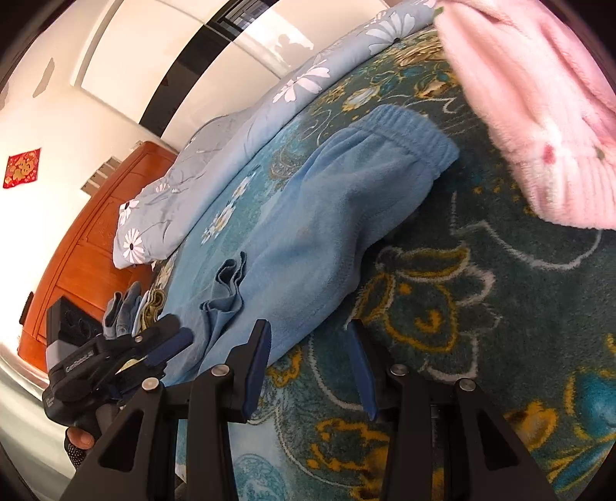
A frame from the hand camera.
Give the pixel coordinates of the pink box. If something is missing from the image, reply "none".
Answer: none
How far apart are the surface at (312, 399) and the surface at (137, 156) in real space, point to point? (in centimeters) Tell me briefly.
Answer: Approximately 192.3 cm.
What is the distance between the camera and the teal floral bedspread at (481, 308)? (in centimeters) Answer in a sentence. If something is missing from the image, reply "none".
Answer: The teal floral bedspread at (481, 308) sits about 8.0 cm away.
